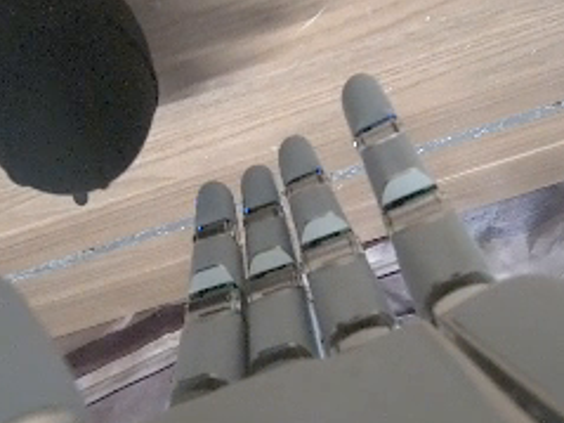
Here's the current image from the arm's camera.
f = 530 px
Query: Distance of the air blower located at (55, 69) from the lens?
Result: I'd say 126 mm.
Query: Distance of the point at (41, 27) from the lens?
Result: I'd say 120 mm.
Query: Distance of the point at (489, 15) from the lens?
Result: I'd say 243 mm.
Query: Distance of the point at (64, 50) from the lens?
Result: I'd say 125 mm.
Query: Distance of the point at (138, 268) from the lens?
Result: I'd say 439 mm.
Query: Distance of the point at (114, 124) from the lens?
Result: I'd say 144 mm.
